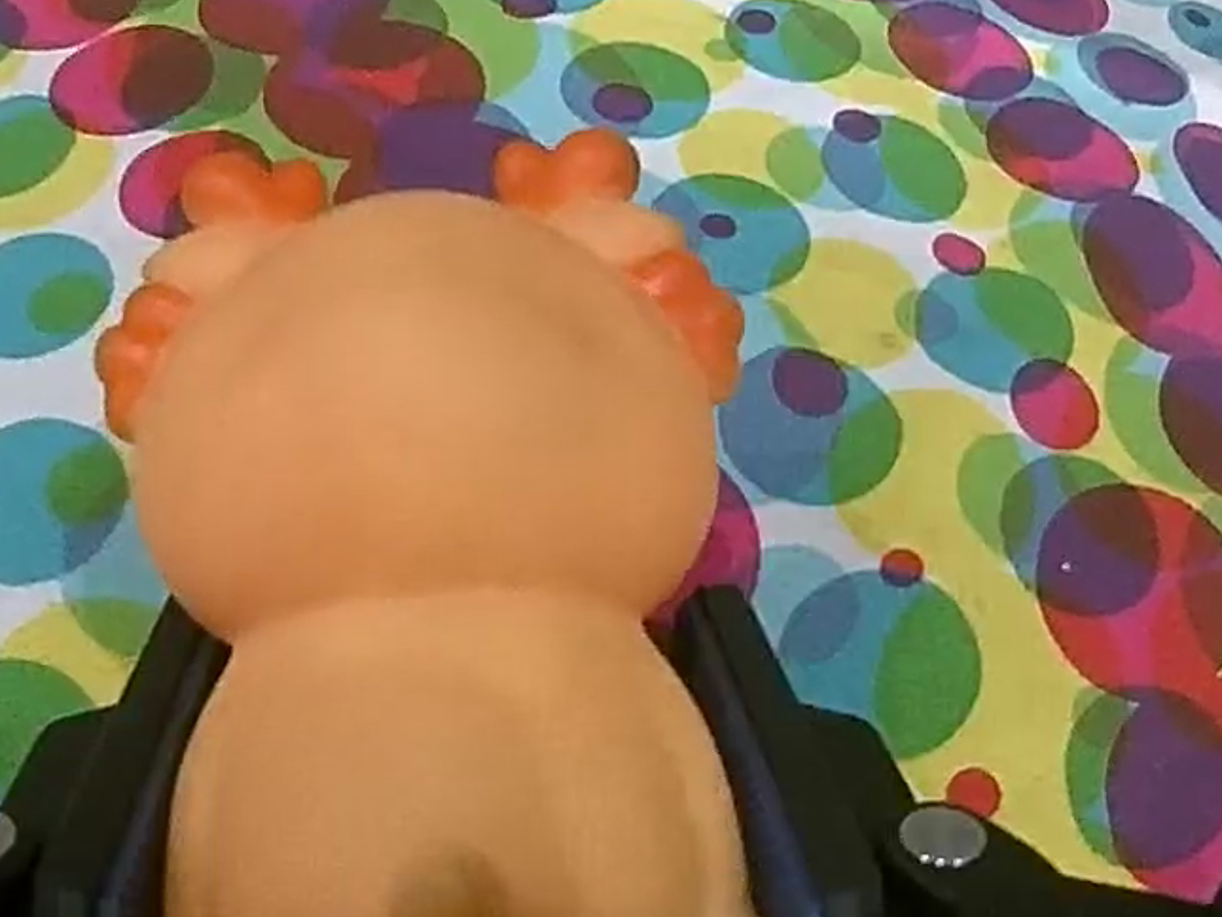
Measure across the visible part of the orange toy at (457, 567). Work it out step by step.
Real size: about 4.5 cm
Opposite edges: (167, 586), (700, 553)
Apparent size = sqrt((700 - 167)^2 + (586 - 553)^2) = 534 px
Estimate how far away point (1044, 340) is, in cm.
15.5
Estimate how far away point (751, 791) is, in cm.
7.9
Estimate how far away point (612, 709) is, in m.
0.080
